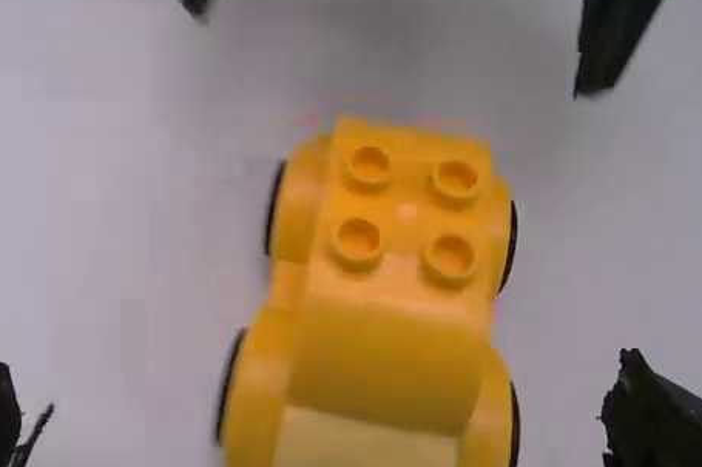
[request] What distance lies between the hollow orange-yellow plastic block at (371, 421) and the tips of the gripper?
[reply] 0.023m.
